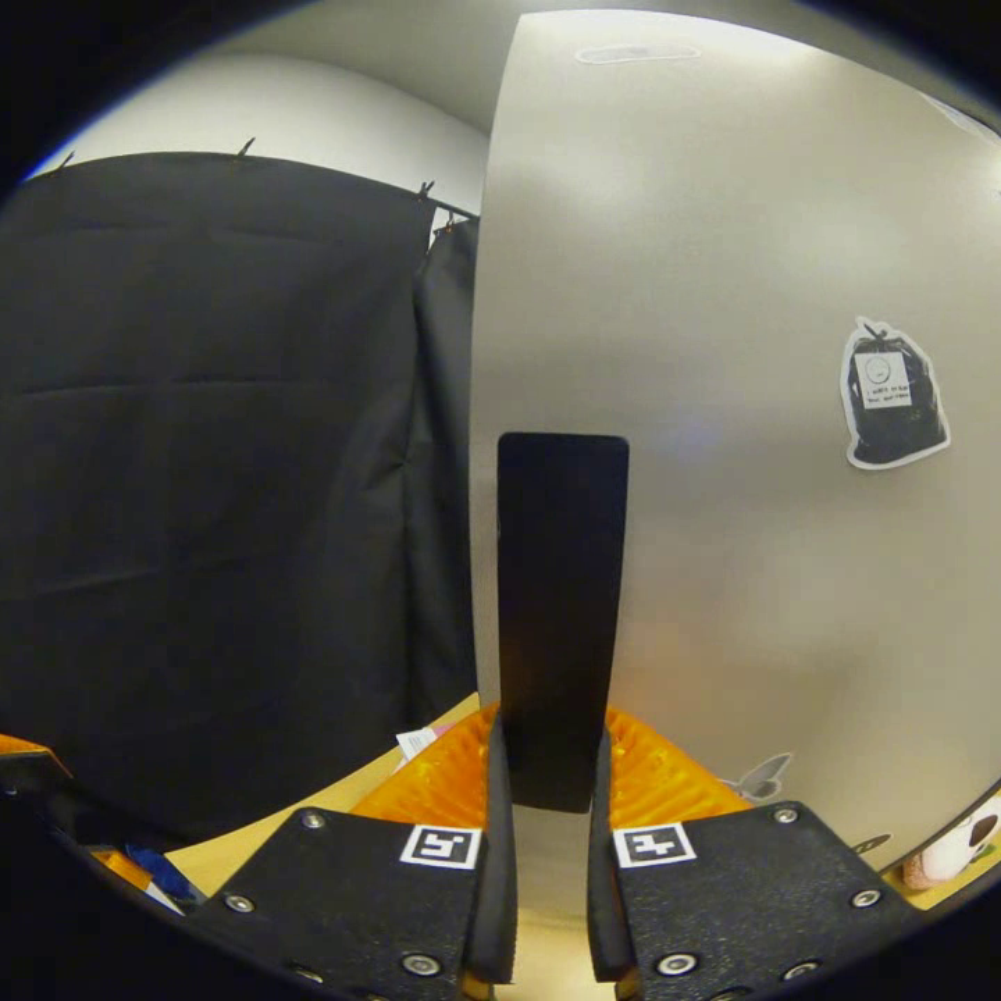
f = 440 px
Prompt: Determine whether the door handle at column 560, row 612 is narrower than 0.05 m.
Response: yes

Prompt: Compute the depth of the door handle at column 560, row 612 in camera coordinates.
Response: ~0.116 m

